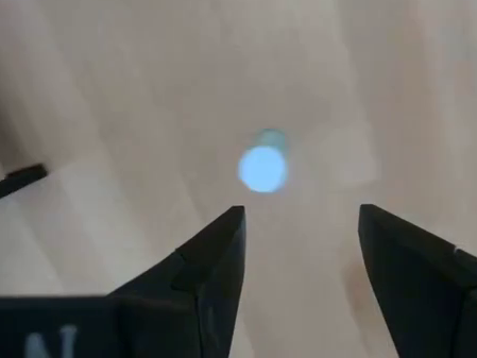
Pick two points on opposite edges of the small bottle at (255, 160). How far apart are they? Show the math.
Physical span ≈ 2.5 cm
Endpoints: (239, 160), (285, 160)
Span in the image = 285 - 239 = 46 px
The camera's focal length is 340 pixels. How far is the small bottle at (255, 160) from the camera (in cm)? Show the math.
Depth = focal length × physical span / span in the image = 340 × 2.5 / 46 = 18.5 cm
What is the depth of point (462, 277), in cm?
6.2
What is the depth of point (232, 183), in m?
0.26
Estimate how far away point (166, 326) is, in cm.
5.1
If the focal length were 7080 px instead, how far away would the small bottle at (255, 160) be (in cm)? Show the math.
Depth = focal length × physical span / span in the image = 7080 × 2.5 / 46 = 384.8 cm
